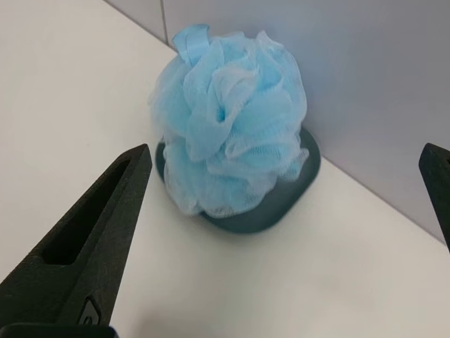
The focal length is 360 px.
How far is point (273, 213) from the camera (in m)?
0.332
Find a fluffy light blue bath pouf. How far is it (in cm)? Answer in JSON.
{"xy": [226, 100], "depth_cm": 23.1}
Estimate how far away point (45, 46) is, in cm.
39.8
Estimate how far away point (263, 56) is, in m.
0.250
